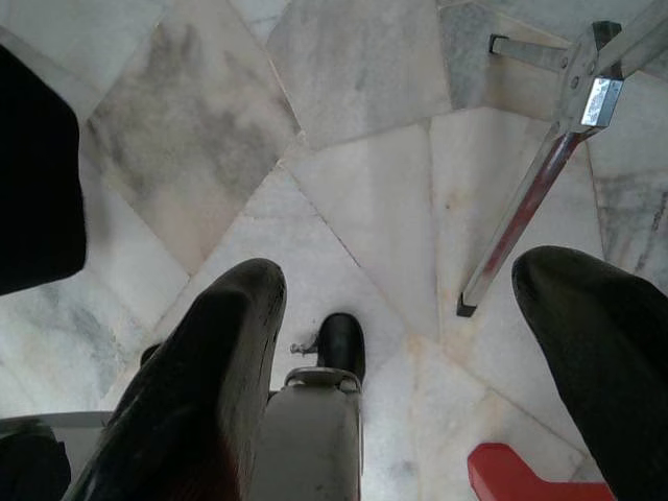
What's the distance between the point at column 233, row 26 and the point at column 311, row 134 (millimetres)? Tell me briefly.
The distance is about 219 mm.
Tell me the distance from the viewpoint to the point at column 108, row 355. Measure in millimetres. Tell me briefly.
Estimated at 666 mm.
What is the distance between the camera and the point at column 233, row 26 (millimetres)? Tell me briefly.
Close to 669 mm.
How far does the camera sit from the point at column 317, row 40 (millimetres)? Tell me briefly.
The camera is 657 mm from the point at column 317, row 40.
